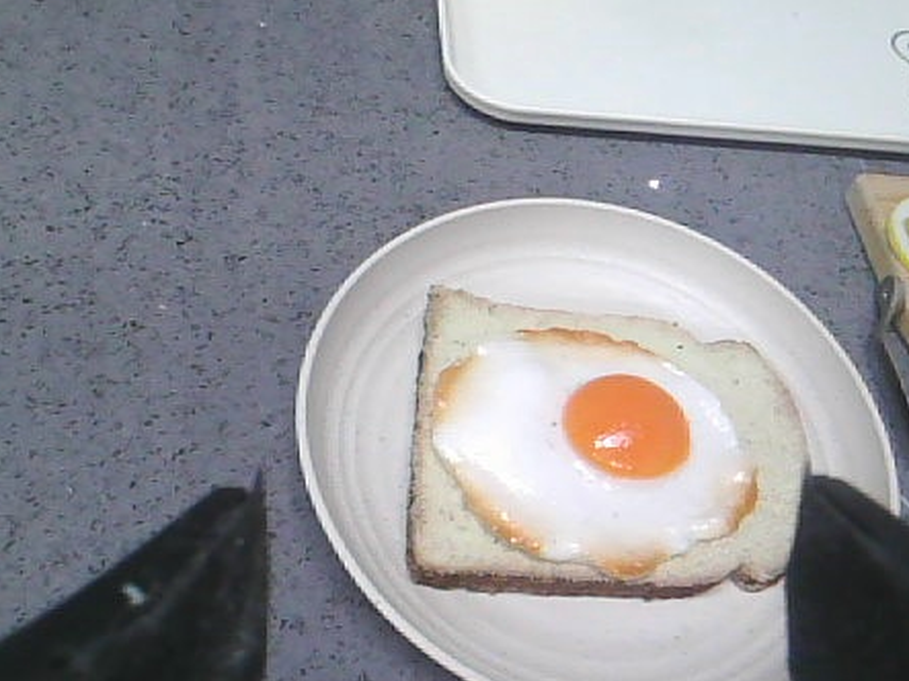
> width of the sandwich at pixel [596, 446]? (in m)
It measures about 0.131 metres.
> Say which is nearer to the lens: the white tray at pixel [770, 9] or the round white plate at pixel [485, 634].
Looks like the round white plate.
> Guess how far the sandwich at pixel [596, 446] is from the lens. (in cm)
I'd say 31.6 centimetres.
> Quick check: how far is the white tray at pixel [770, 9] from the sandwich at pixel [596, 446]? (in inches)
They're about 13.1 inches apart.
